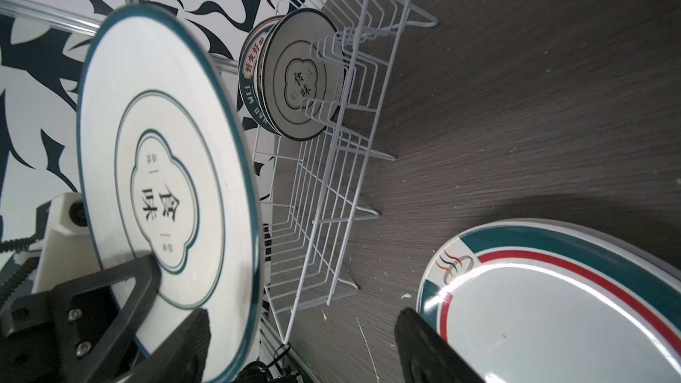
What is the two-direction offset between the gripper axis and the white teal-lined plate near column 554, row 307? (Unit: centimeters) 15.3 cm right / 5.0 cm down
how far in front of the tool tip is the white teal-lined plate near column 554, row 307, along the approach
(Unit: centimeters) approx. 4.5 cm
